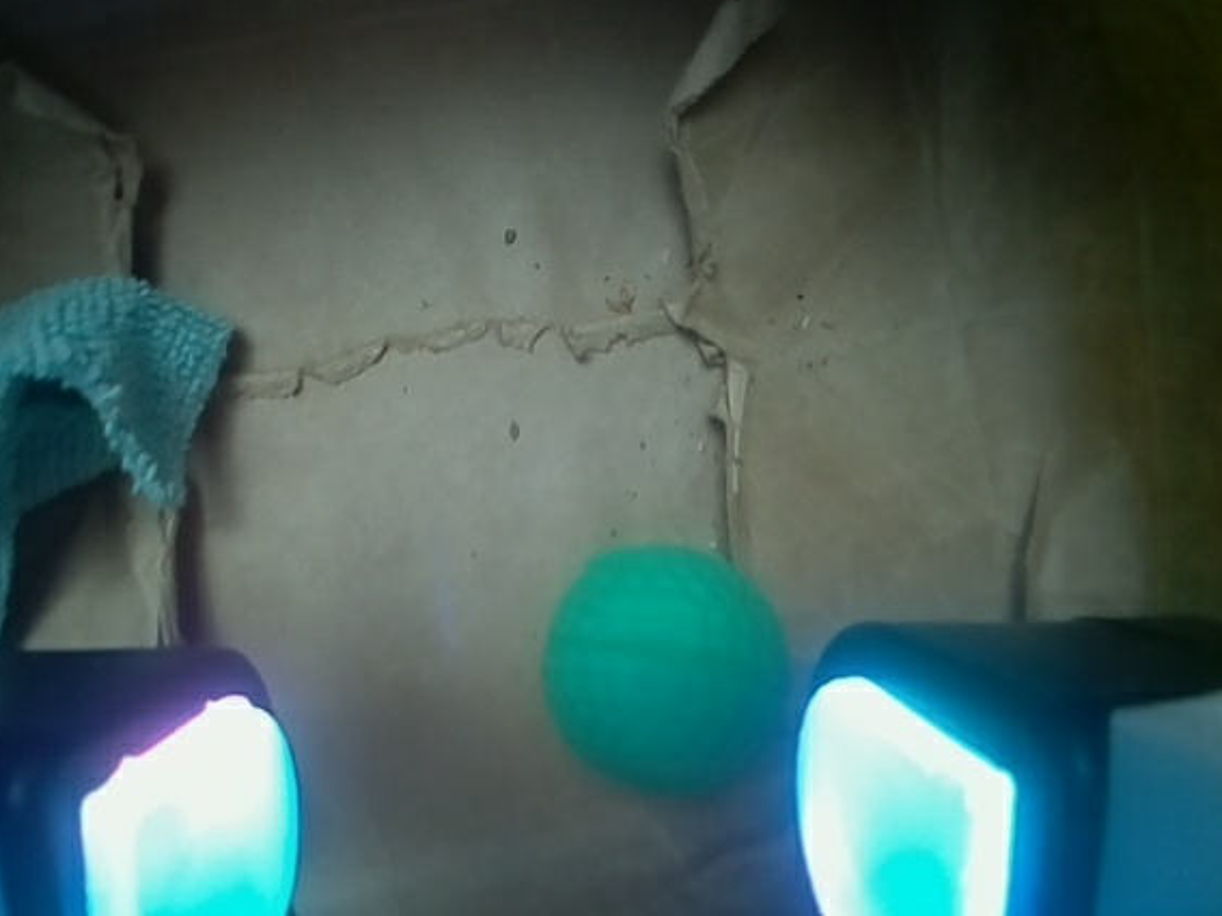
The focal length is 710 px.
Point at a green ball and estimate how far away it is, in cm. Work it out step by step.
Location: (667, 654)
Endpoints: (665, 548), (665, 792)
Size in the image = 792 - 548 = 244 px
Real size ~ 3.7 cm
Depth = focal length * real size / size in the image = 710 * 3.7 / 244 = 10.8 cm
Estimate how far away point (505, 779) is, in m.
0.14
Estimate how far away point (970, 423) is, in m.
0.14
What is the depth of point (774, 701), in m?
0.11
